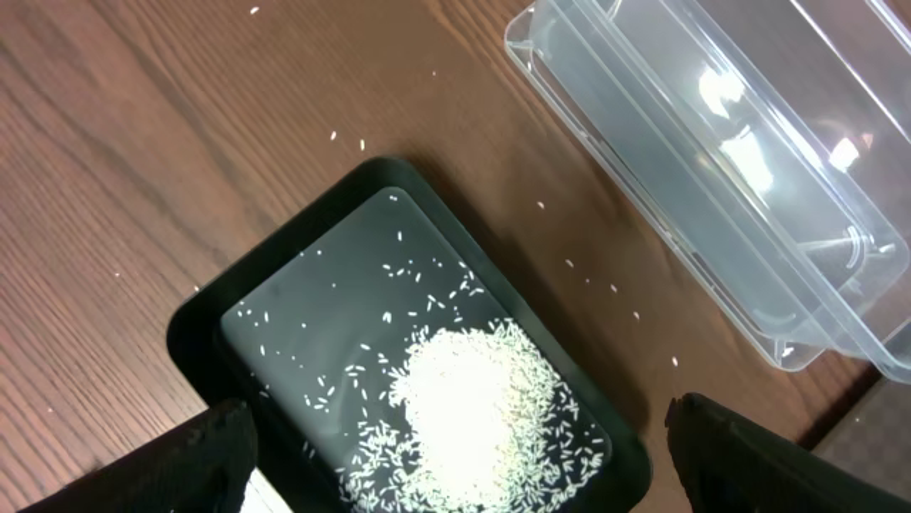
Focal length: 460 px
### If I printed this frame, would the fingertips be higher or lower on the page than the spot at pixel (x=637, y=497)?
higher

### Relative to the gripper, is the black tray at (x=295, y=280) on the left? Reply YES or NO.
YES

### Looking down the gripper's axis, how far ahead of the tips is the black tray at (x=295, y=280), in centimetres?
21.0

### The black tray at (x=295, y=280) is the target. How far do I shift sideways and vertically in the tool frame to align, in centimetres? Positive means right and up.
(-11.3, -8.3)

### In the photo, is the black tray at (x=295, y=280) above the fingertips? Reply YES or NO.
YES

